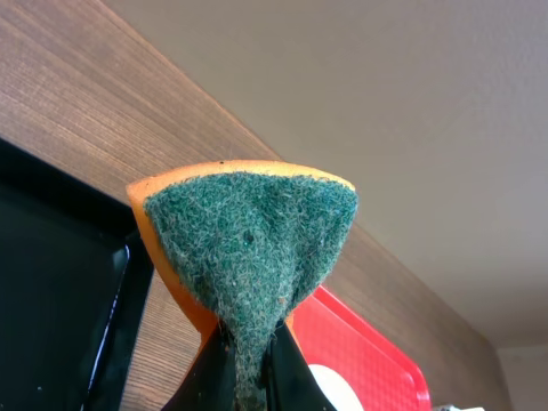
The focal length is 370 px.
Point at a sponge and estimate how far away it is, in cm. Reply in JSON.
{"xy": [250, 227], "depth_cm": 8.2}
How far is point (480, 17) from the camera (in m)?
0.390
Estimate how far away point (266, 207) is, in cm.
8.3
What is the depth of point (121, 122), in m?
0.374
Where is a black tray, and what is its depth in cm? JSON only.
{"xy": [19, 270], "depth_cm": 25.7}
